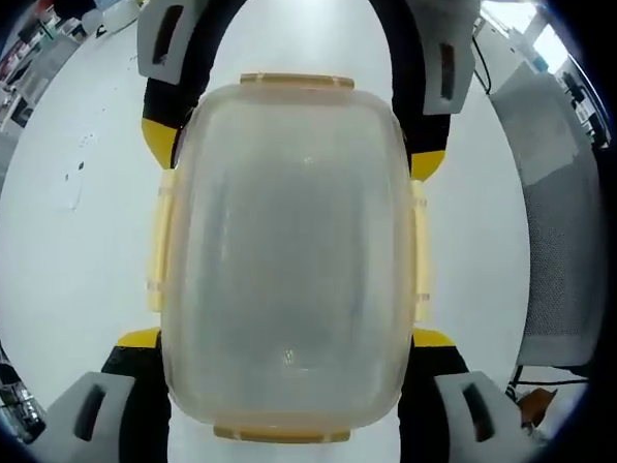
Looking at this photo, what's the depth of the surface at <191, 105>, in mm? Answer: 75 millimetres.
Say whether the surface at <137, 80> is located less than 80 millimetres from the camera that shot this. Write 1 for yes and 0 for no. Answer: 0
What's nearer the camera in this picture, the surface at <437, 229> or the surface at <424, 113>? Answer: The surface at <424, 113>.
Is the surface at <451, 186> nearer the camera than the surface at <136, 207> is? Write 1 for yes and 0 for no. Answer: 0
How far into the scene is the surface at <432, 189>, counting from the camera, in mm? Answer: 174 millimetres.
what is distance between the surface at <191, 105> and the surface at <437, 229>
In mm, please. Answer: 195 millimetres.
